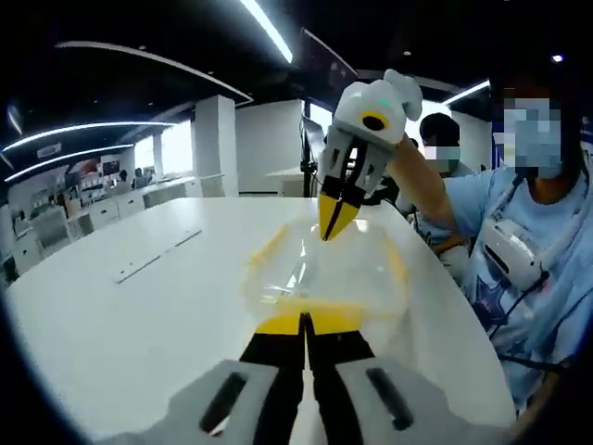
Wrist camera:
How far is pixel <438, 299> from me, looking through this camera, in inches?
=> 7.8 inches
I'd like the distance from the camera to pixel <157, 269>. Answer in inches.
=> 9.3 inches
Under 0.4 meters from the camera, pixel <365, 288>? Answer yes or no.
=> Yes
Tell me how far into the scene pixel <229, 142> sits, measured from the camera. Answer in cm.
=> 333.7 centimeters
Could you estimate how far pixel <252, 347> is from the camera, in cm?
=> 6.8 centimeters
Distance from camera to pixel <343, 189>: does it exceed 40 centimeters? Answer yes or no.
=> No
